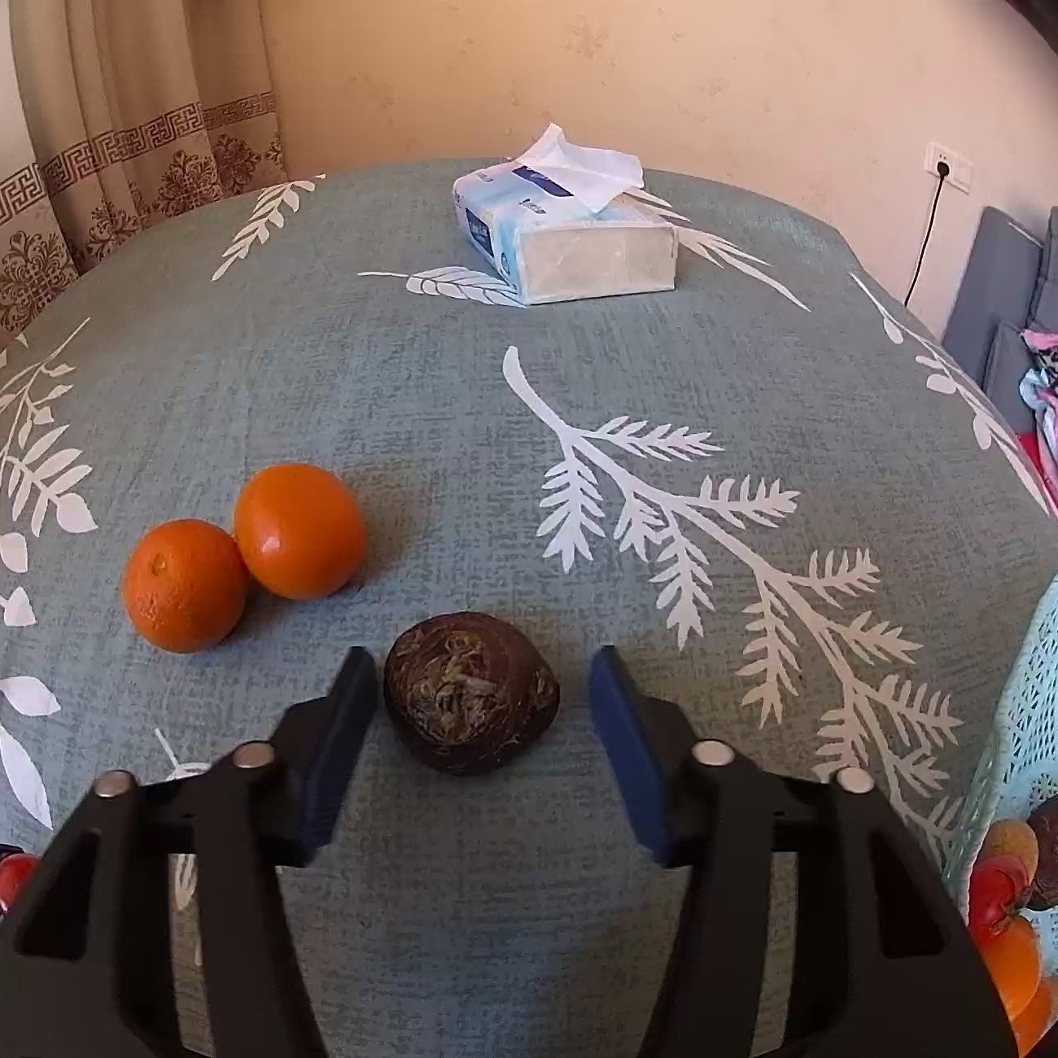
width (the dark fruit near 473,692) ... 3.6 cm
